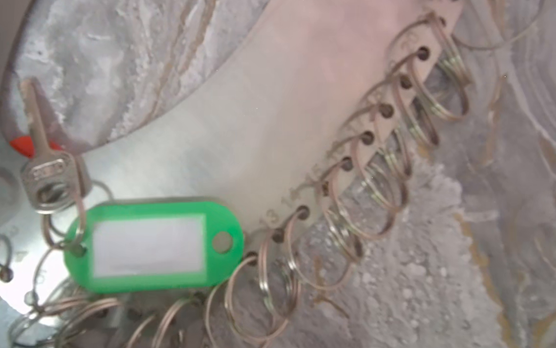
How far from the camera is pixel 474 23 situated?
0.380 ft

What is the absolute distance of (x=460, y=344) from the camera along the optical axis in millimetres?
118

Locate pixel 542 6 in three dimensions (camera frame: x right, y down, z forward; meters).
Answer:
(0.081, -0.049, 0.121)

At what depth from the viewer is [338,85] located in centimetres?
10.6

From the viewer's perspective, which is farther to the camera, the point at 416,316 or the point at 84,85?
the point at 416,316

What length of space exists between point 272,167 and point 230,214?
0.019 meters

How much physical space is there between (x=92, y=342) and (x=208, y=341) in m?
0.035

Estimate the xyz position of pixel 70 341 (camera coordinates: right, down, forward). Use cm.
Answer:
(-6.1, 4.6, 8.7)

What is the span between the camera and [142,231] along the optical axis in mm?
87

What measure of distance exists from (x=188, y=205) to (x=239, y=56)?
0.043 metres

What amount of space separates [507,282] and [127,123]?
0.130m

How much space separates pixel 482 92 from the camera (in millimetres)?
117

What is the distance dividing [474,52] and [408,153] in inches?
1.41

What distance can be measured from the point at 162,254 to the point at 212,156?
3.0 cm

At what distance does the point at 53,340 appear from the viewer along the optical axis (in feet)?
0.282

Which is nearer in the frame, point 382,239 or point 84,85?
point 84,85

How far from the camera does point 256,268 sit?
10.1 centimetres

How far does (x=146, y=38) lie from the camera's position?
0.091 metres

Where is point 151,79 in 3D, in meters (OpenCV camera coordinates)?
(-0.037, -0.026, 0.092)

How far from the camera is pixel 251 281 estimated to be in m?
0.101

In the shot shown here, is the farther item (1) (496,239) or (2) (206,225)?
(1) (496,239)
